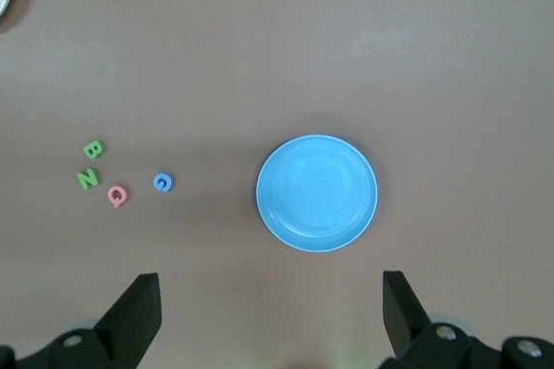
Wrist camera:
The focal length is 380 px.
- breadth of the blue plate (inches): 7.7
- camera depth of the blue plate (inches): 25.0
